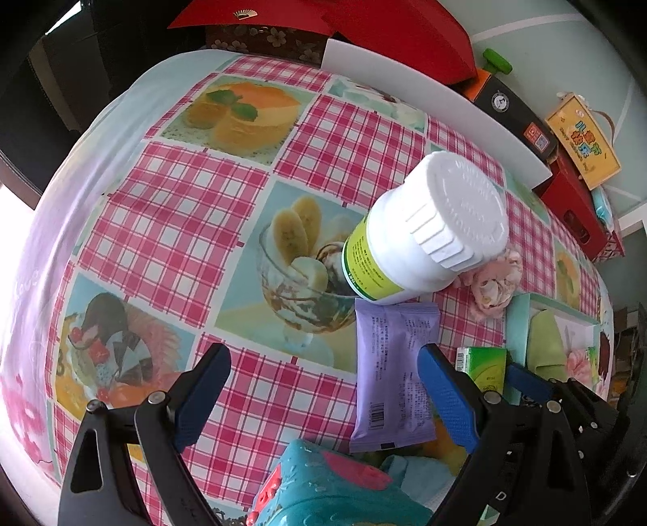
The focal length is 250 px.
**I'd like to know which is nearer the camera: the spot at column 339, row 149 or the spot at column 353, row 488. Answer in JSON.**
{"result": "spot at column 353, row 488"}

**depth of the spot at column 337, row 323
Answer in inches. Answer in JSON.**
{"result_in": 6.3}

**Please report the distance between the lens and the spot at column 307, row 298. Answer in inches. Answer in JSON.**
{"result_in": 6.3}

